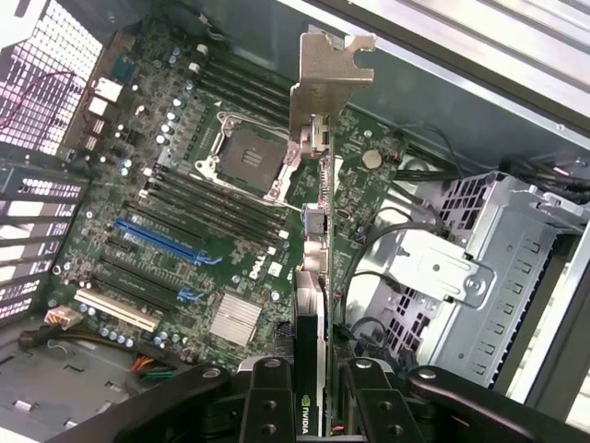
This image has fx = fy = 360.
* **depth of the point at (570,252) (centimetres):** 30.0
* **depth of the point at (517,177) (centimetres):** 32.6
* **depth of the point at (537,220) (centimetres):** 30.2
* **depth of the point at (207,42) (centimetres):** 36.9
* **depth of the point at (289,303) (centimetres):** 38.0
